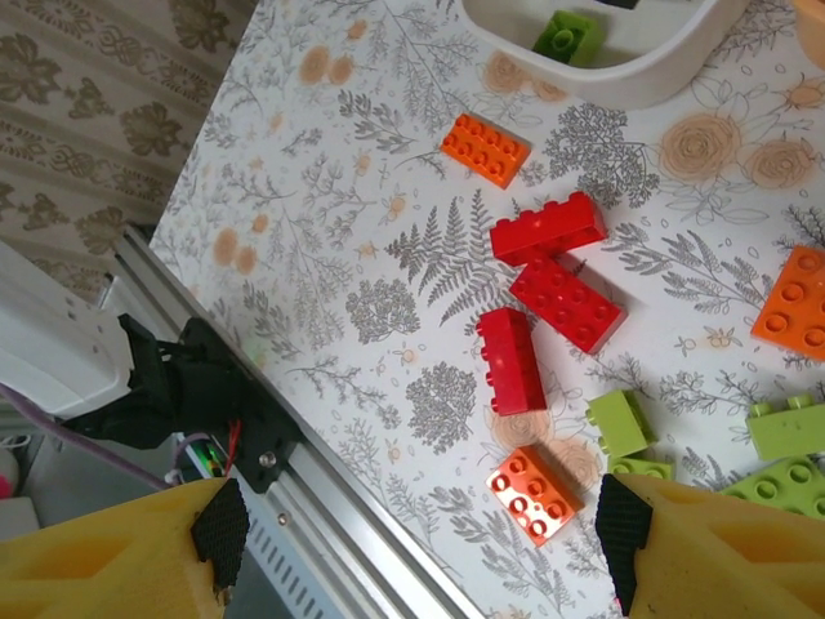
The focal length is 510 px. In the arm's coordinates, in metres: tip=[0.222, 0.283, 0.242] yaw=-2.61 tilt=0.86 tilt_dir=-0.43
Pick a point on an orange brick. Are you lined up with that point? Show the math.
Orange brick: pixel (531, 490)
Where the gripper would land, going straight down: (633, 450)
Gap right in the picture ≈ -0.060 m
Gap up in the picture ≈ -0.024 m
Picture right, in the arm's axes = (cos(yaw), sin(yaw)) = (cos(-2.61), sin(-2.61)) = (-0.862, -0.507)
Picture up, in the arm's axes = (-sin(yaw), cos(yaw)) = (0.507, -0.862)
Move = gap right · picture right + gap up · picture up = -0.060 · (-0.862, -0.507) + (-0.024) · (0.507, -0.862) = (0.040, 0.051) m
Goal = tip + move = (0.222, 0.283) + (0.040, 0.051) = (0.262, 0.334) m
Length of the move = √(0.040² + 0.051²) = 0.065 m
Lined up (within 0.02 m)? 0.065 ≥ 0.02, so no
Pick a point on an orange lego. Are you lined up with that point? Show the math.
Orange lego: pixel (477, 145)
Where the gripper would land, going straight down: (633, 450)
Gap right in the picture ≈ -0.085 m
Gap up in the picture ≈ 0.207 m
Picture right, in the arm's axes = (cos(yaw), sin(yaw)) = (cos(-2.61), sin(-2.61)) = (-0.862, -0.507)
Picture up, in the arm's axes = (-sin(yaw), cos(yaw)) = (0.507, -0.862)
Move = gap right · picture right + gap up · picture up = -0.085 · (-0.862, -0.507) + 0.207 · (0.507, -0.862) = (0.178, -0.135) m
Goal = tip + move = (0.222, 0.283) + (0.178, -0.135) = (0.400, 0.148) m
Length of the move = √(0.178² + (-0.135)²) = 0.223 m
Lined up (within 0.02 m)? 0.223 ≥ 0.02, so no
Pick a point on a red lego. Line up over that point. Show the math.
Red lego: pixel (513, 379)
Where the gripper would land, going straight down: (633, 450)
Gap right in the picture ≈ -0.062 m
Gap up in the picture ≈ 0.039 m
Picture right, in the arm's axes = (cos(yaw), sin(yaw)) = (cos(-2.61), sin(-2.61)) = (-0.862, -0.507)
Picture up, in the arm's axes = (-sin(yaw), cos(yaw)) = (0.507, -0.862)
Move = gap right · picture right + gap up · picture up = -0.062 · (-0.862, -0.507) + 0.039 · (0.507, -0.862) = (0.073, -0.002) m
Goal = tip + move = (0.222, 0.283) + (0.073, -0.002) = (0.295, 0.281) m
Length of the move = √(0.073² + (-0.002)²) = 0.073 m
Already lined up (within 0.02 m)? 0.073 ≥ 0.02, so no
